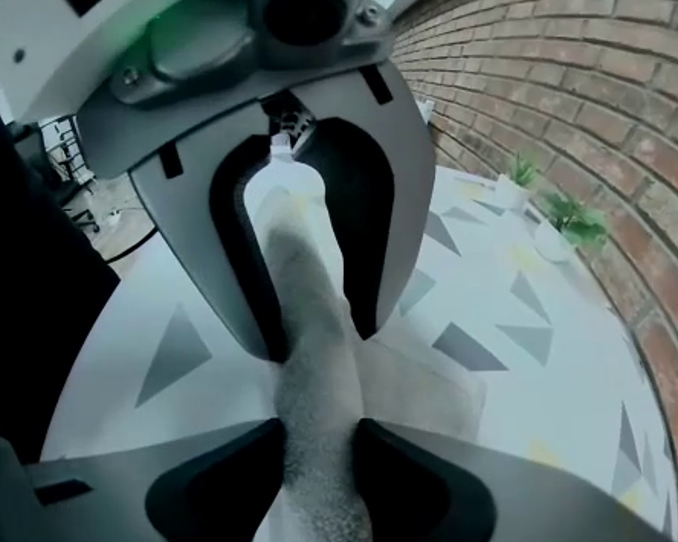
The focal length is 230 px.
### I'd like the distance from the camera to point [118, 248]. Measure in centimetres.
125.1 centimetres

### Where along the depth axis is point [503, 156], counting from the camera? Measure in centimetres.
50.5 centimetres

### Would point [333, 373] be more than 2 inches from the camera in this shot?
yes

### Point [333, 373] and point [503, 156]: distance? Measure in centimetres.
67.7 centimetres

